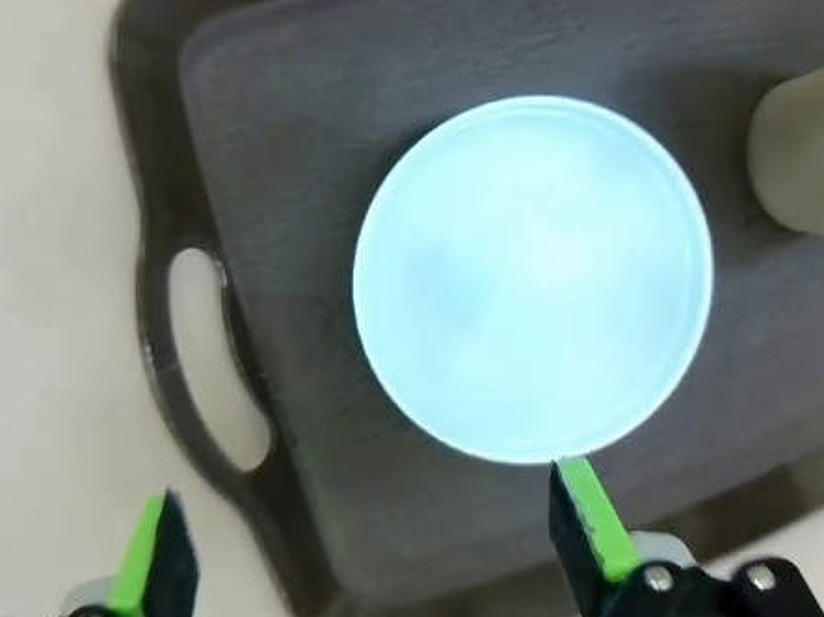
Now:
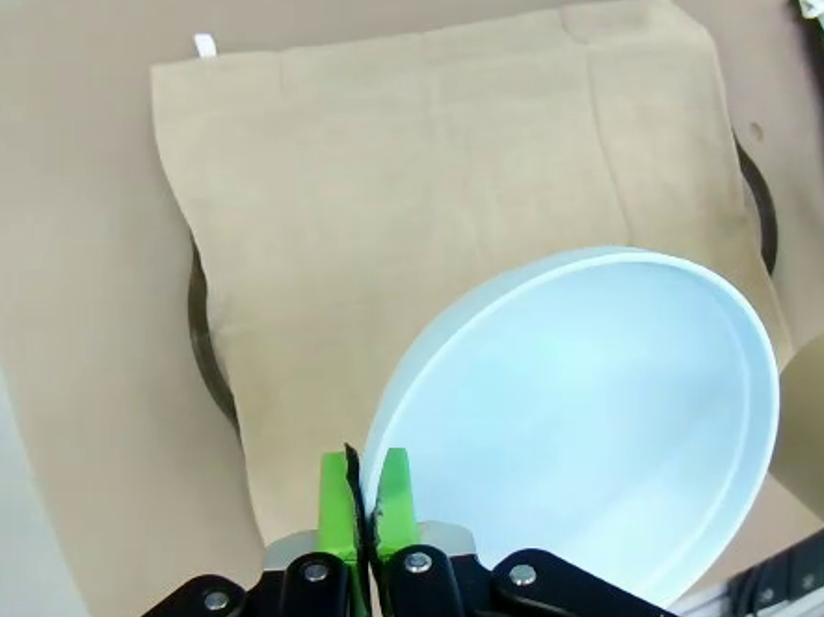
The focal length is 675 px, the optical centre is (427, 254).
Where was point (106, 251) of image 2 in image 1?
[7, 219]
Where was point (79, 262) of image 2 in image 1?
out of view
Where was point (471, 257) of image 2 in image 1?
hidden
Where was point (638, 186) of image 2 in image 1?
out of view
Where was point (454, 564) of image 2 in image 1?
on the gripper
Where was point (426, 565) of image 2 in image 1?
on the gripper
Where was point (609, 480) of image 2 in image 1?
out of view
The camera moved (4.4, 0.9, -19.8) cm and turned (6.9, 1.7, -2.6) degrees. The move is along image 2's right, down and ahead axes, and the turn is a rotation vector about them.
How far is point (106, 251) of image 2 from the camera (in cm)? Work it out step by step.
Same point in image 1: (7, 219)
Lens distortion: too large to triangulate
Depth ≈ 43.4 cm
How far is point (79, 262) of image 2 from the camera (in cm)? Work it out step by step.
Same point in image 1: out of view, so can't triangulate
Depth ≈ 43.1 cm
